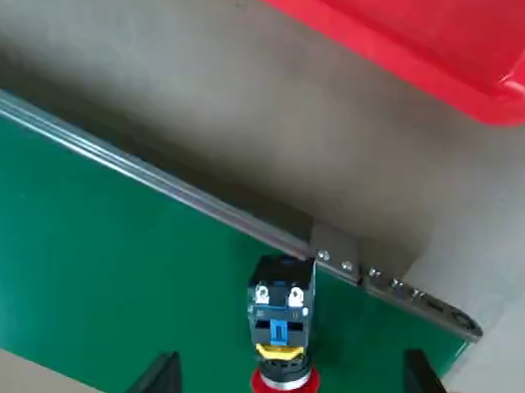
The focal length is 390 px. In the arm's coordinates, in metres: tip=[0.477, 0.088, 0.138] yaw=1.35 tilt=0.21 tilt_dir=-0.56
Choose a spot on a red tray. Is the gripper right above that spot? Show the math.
Red tray: pixel (498, 47)
Going straight down, the gripper lands at: (303, 312)
Gap right in the image ≈ 0.110 m
Gap up in the image ≈ 0.126 m
Image right, in the arm's axes = (cos(yaw), sin(yaw)) = (cos(1.35), sin(1.35)) = (0.219, 0.976)
Image up, in the arm's axes = (-sin(yaw), cos(yaw)) = (-0.976, 0.219)
Move = gap right * image right + gap up * image up = 0.110 * (0.219, 0.976) + 0.126 * (-0.976, 0.219) = (-0.099, 0.135) m
Target = tip + move = (0.477, 0.088) + (-0.099, 0.135) = (0.378, 0.223) m
Distance to move = sqrt((-0.099)^2 + 0.135^2) = 0.167 m
Lined up (within 0.02 m)? 0.167 >= 0.02, so no
